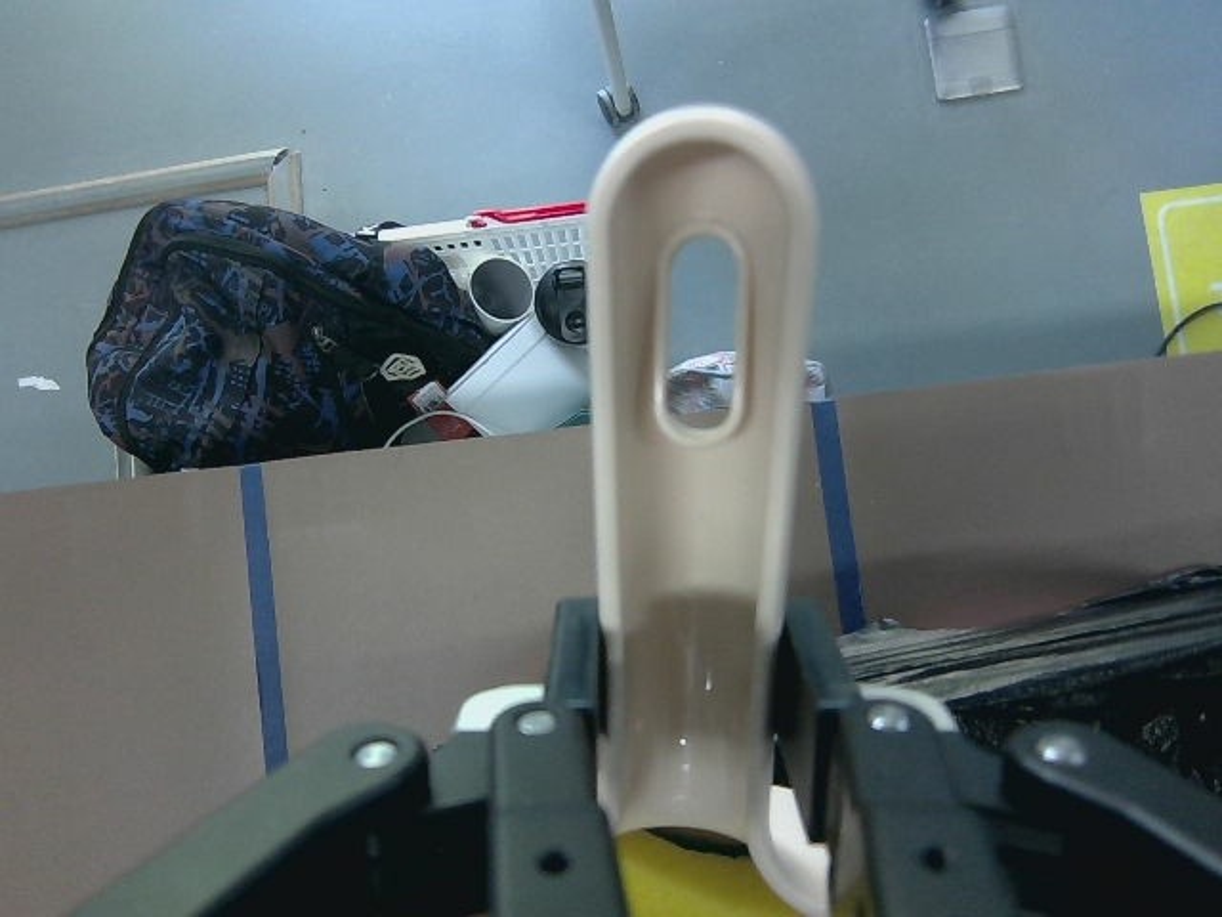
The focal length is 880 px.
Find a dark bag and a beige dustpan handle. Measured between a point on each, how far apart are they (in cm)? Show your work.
Dark bag: at (260, 335), depth ≈ 97.5 cm
Beige dustpan handle: at (694, 505), depth ≈ 14.5 cm
Offset across the image ≈ 43.1 cm
Depth offset = 97.5 − 14.5 = 83.0 cm
Total distance = √(offset across the image² + depth offset²) = √(43.1² + 83.0²) = 93.5 cm
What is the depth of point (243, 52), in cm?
138.6
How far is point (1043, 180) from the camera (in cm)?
121.4
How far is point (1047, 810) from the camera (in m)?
0.098
